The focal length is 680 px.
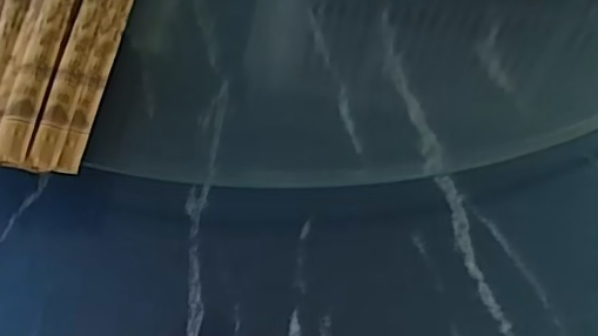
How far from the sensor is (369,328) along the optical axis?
40.7cm

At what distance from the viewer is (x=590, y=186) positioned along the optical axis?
48.1cm

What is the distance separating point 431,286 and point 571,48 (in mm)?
296

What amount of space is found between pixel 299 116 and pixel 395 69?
0.278 ft

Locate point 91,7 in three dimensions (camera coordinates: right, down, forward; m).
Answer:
(-0.148, -0.114, 0.471)

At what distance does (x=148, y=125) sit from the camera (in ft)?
1.560

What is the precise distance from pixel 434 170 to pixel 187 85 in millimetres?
185

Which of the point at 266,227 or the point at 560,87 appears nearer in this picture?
the point at 266,227

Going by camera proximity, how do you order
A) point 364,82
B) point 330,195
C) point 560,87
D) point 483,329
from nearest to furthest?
point 483,329, point 330,195, point 364,82, point 560,87

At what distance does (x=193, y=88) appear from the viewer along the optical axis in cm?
49.7

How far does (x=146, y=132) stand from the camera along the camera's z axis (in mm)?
472

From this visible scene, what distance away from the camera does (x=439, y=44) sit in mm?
632

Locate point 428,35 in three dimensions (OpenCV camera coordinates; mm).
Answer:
(114, -119, 635)

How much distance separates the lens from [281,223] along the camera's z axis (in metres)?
0.441

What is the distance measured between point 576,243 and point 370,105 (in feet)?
0.523

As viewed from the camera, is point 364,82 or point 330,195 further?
point 364,82

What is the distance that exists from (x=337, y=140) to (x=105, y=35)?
17.7cm

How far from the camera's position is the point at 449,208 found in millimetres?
460

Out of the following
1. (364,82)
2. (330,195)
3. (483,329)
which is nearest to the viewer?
(483,329)

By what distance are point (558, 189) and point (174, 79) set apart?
27.5 cm

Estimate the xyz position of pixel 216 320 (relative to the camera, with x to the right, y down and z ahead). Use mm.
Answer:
(-49, 90, 400)

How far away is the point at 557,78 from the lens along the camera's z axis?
2.056 ft

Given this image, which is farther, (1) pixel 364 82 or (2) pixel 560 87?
(2) pixel 560 87
